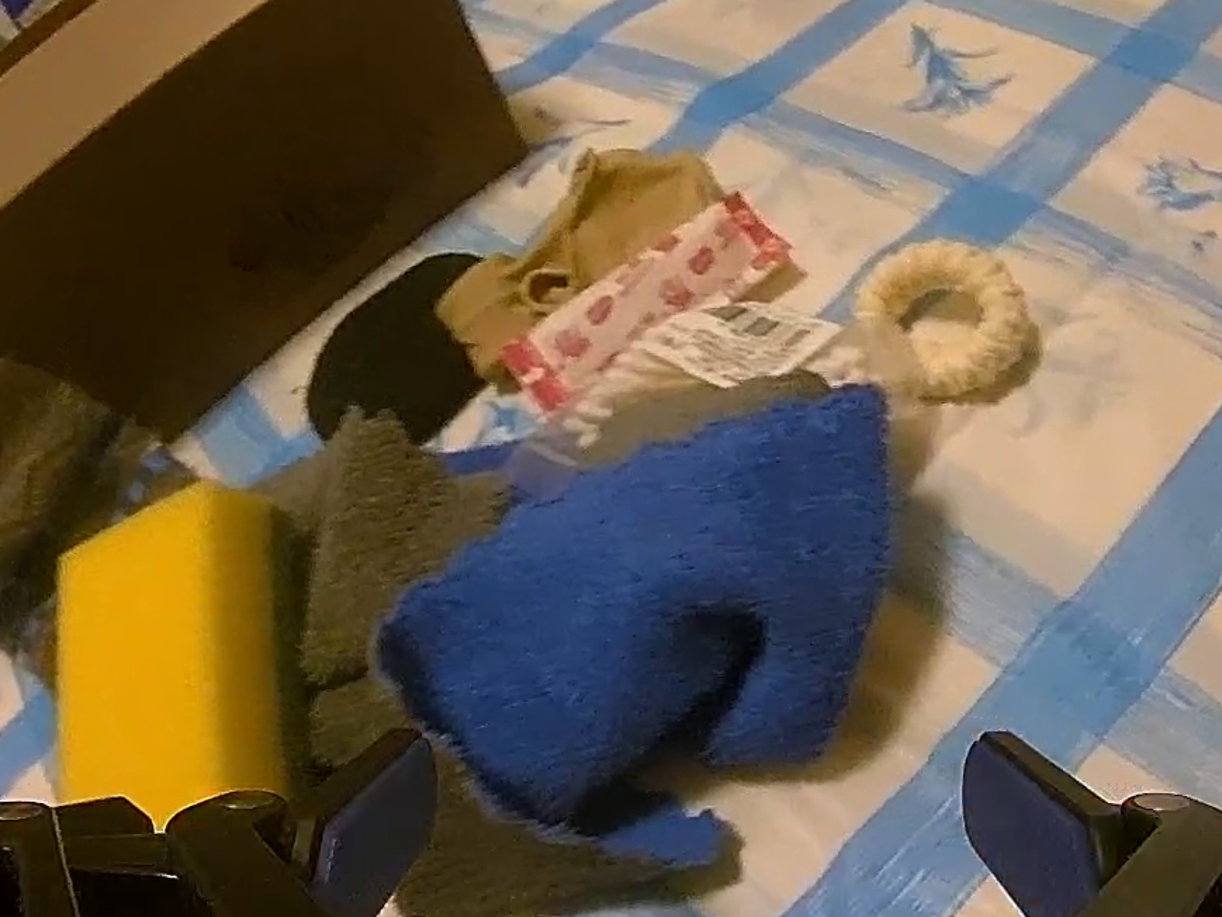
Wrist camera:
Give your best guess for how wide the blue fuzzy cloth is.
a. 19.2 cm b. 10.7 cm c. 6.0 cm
b. 10.7 cm
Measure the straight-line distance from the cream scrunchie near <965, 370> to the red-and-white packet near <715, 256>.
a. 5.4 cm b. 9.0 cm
b. 9.0 cm
